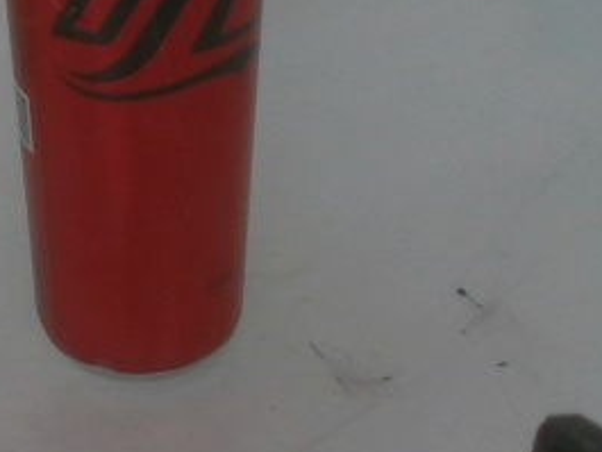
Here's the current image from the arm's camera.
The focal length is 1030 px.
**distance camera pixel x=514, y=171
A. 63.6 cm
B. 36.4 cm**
B.

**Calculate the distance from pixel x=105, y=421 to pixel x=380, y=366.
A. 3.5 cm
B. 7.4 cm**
B.

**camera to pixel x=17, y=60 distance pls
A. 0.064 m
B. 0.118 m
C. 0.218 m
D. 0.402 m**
C.

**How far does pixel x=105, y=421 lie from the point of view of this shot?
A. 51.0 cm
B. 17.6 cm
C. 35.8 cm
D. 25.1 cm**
D.

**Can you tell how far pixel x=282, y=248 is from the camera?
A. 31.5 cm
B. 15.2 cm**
A.

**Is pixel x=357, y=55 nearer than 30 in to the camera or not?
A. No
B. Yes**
B.

